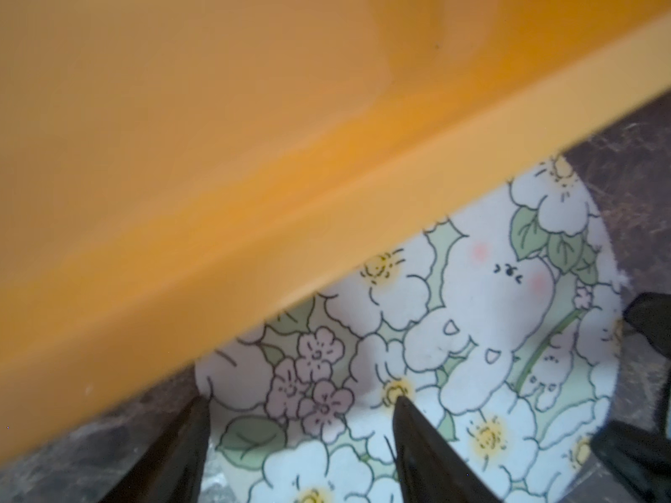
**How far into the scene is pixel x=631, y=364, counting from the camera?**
Measured from the camera, pixel x=631, y=364 is 5.8 inches away.

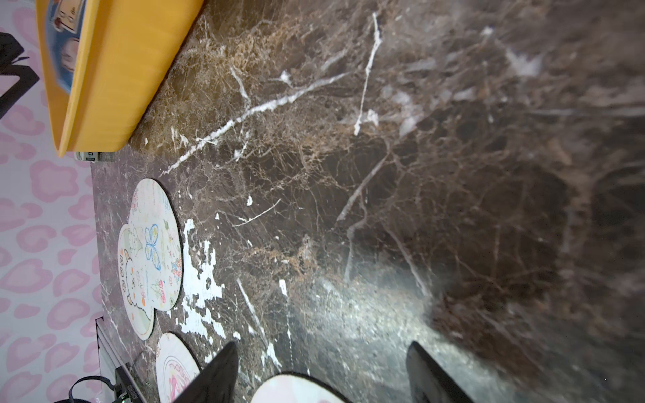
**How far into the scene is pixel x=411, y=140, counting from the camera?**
Measured from the camera, pixel x=411, y=140 is 4.2 inches away.

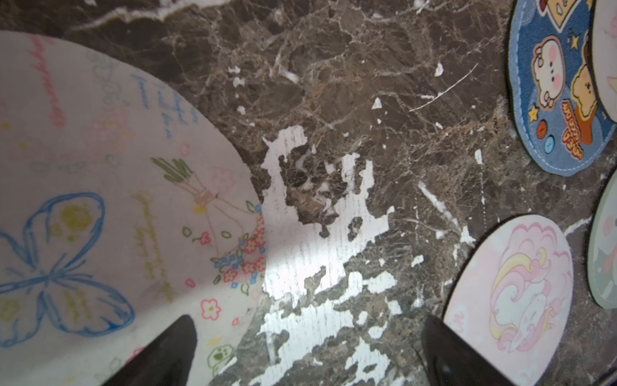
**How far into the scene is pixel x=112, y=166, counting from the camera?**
Measured from the camera, pixel x=112, y=166 is 3.9 inches away.

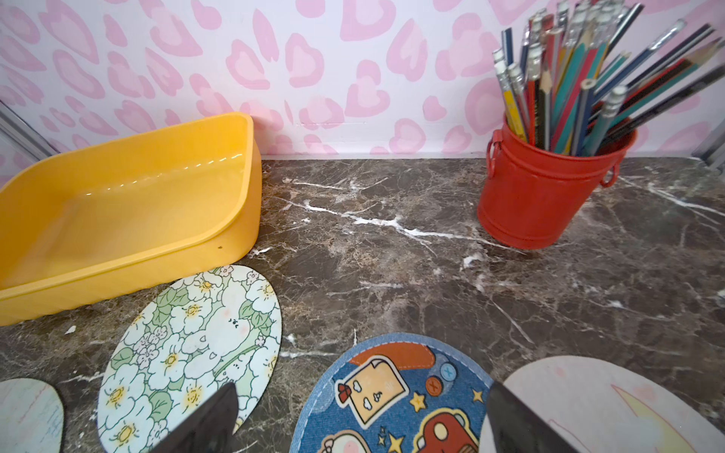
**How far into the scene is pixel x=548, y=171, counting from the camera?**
Measured from the camera, pixel x=548, y=171 is 8.3 inches away.

